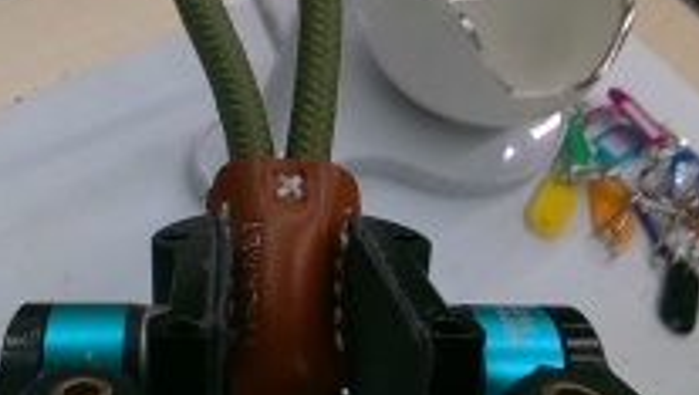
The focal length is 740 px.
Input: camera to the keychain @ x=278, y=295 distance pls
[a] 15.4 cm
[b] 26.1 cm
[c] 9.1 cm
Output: c
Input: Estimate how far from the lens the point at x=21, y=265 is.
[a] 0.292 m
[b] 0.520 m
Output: a
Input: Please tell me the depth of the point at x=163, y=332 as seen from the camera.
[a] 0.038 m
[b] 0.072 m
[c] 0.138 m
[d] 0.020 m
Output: b
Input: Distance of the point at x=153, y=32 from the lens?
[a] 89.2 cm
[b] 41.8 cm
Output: b
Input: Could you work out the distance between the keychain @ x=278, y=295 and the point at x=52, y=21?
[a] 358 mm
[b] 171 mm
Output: a
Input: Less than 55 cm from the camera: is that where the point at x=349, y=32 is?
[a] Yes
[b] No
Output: a
